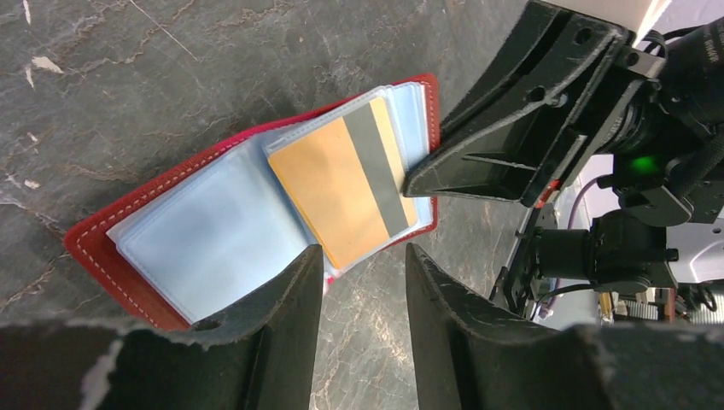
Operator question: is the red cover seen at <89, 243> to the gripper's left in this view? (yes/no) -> Yes.
